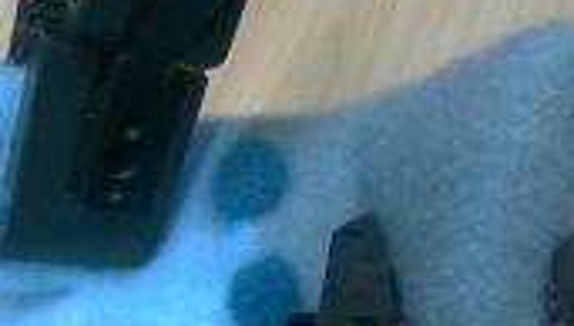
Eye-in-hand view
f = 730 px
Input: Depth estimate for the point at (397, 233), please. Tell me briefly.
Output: From the viewpoint of this photo, the point at (397, 233) is 9.3 centimeters away.
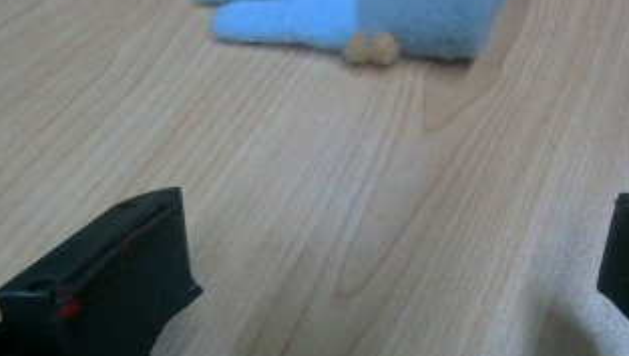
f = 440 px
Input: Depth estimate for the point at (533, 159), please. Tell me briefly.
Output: From the viewpoint of this photo, the point at (533, 159) is 12.4 centimeters away.
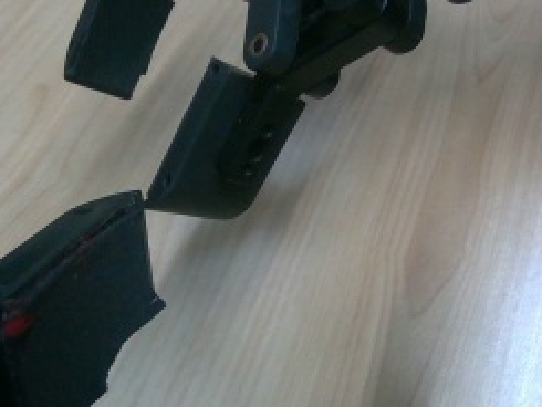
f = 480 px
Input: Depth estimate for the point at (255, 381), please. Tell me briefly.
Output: From the viewpoint of this photo, the point at (255, 381) is 18.3 centimeters away.
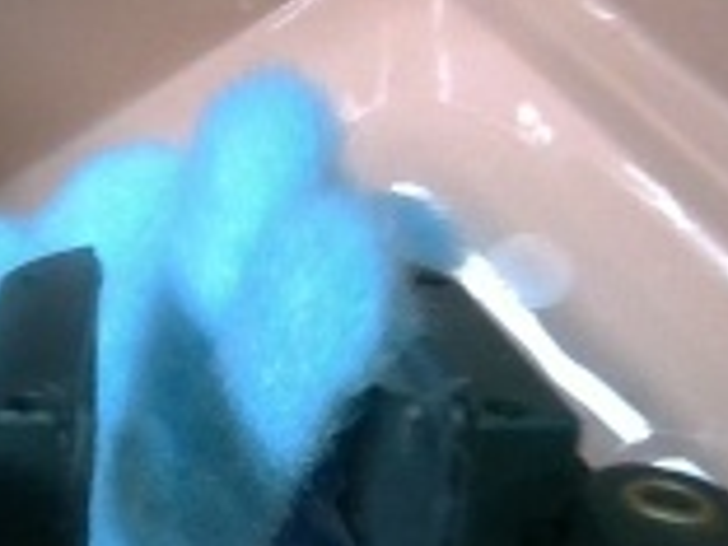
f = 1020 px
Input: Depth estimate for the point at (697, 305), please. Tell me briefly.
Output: From the viewpoint of this photo, the point at (697, 305) is 20.0 centimeters away.
